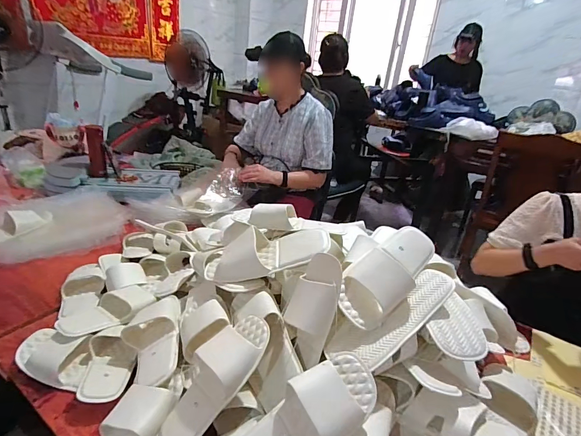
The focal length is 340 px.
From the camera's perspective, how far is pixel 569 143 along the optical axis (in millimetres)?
1621

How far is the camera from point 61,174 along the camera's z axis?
140.1 centimetres

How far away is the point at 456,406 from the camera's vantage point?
554 mm

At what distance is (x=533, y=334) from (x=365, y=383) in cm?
68.4

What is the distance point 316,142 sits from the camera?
1444 mm

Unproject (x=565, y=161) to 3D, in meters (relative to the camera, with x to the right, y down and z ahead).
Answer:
(1.351, -0.275, 1.667)

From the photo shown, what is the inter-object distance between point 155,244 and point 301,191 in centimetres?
70.3

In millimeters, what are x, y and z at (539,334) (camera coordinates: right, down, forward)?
(669, 313, 912)

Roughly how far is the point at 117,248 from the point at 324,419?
3.123ft

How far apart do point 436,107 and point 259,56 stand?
3.946 ft

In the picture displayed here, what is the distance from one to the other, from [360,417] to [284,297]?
28.6 cm

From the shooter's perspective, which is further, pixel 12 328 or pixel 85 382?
pixel 12 328

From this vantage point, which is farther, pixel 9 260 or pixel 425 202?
pixel 425 202

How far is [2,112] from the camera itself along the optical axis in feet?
7.273

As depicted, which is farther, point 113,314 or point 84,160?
point 84,160

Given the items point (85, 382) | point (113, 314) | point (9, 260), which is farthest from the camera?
point (9, 260)

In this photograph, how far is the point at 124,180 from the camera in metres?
1.460

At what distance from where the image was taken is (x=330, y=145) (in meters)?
1.480

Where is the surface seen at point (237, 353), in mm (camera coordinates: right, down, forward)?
(-83, 214, 536)

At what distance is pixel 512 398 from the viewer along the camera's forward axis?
662 millimetres

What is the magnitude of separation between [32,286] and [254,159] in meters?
1.042

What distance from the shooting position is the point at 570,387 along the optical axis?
0.758 m

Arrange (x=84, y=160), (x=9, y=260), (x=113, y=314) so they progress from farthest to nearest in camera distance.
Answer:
(x=84, y=160) > (x=9, y=260) > (x=113, y=314)
